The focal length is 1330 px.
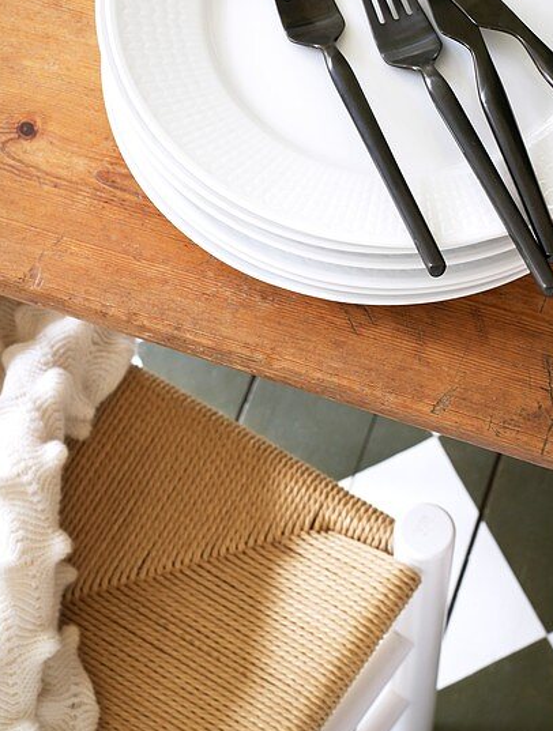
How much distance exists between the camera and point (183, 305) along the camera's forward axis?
74 cm

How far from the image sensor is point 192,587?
3.00 feet

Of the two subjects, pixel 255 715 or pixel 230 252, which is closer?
pixel 230 252

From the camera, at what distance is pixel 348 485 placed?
150 cm

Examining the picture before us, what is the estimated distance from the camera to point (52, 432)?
86 centimetres

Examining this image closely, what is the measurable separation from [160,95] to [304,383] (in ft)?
0.57

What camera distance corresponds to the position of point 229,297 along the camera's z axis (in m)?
0.74

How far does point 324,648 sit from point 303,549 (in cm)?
7

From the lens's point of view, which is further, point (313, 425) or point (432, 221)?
point (313, 425)

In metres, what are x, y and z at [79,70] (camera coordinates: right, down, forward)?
(-0.12, -0.18, 0.79)

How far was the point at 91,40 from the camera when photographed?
0.80 meters

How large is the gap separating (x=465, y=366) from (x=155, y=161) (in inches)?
7.9

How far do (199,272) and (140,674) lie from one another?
0.30m

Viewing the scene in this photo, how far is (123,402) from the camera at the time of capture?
96 centimetres

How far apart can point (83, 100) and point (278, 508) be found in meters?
0.31

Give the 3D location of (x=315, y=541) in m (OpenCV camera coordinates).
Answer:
(0.03, 0.12, 0.92)

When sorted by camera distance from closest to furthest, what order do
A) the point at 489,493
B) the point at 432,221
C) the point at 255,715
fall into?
the point at 432,221 < the point at 255,715 < the point at 489,493

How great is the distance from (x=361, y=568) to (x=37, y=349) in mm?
264

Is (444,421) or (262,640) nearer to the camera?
(444,421)

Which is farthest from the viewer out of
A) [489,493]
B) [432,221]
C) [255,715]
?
[489,493]

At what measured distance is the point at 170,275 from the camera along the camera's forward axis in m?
0.74

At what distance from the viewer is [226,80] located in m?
0.73

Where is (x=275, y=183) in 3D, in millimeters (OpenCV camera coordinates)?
(0, -96, 701)
